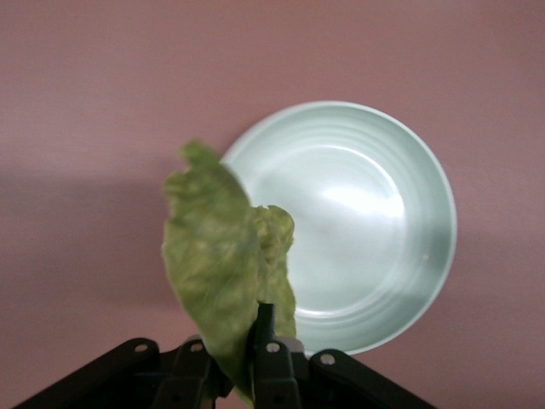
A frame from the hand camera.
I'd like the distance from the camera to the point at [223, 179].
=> About 13.7 cm.
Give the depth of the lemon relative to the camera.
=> I can't spot any lemon.
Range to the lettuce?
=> I'd estimate 12.3 cm.
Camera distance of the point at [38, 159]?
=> Roughly 24.3 cm from the viewpoint.
